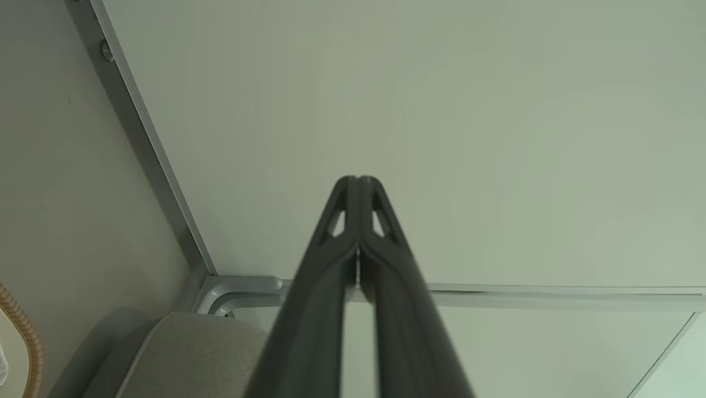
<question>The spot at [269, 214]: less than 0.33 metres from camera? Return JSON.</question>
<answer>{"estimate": false}</answer>
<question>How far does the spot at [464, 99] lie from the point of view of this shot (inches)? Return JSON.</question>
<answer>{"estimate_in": 22.7}</answer>
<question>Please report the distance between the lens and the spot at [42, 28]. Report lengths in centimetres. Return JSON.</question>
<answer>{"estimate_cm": 51.1}</answer>
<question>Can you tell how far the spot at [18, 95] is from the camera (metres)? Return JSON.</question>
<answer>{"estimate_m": 0.483}</answer>
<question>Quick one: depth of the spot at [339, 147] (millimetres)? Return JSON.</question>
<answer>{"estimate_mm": 652}</answer>
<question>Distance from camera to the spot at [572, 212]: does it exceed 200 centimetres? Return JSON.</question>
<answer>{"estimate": false}</answer>
